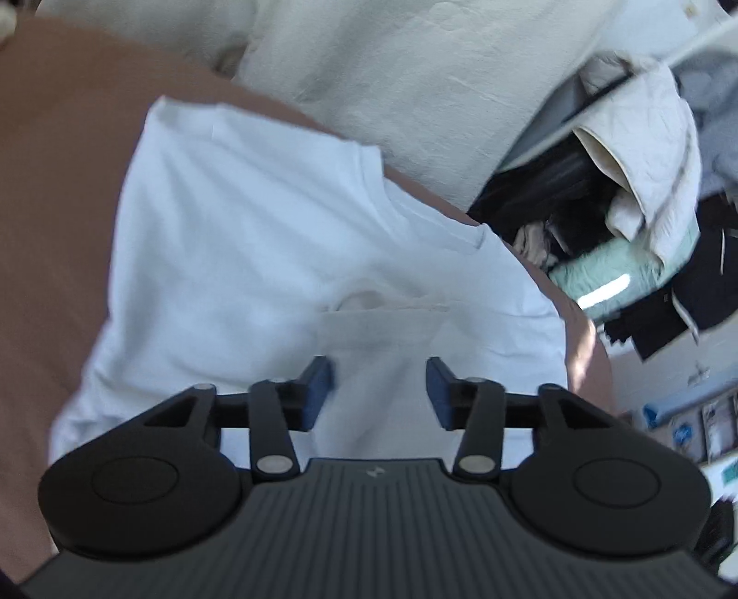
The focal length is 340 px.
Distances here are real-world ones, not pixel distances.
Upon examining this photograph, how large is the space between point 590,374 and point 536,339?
0.276 m

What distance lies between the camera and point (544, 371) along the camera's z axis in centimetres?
36.7

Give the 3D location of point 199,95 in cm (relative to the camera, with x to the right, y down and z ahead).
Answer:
(-13.7, -16.5, 21.1)

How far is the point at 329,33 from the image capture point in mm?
318

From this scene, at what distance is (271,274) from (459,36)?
1.378ft

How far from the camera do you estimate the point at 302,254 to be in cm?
19.9

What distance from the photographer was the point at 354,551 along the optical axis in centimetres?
4.3

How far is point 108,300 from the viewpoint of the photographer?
0.423 feet

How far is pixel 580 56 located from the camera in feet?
1.270

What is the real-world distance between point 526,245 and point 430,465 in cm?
101.9

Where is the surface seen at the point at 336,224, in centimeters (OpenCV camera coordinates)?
(-2.5, -5.5, 23.1)

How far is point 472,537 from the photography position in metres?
0.045

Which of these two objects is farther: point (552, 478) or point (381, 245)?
point (381, 245)

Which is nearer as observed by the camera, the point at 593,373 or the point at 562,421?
the point at 562,421

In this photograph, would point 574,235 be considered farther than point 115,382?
Yes

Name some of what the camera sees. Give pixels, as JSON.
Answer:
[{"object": "boxes", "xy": [706, 429]}]

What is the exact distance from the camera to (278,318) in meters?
0.175

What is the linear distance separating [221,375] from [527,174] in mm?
772
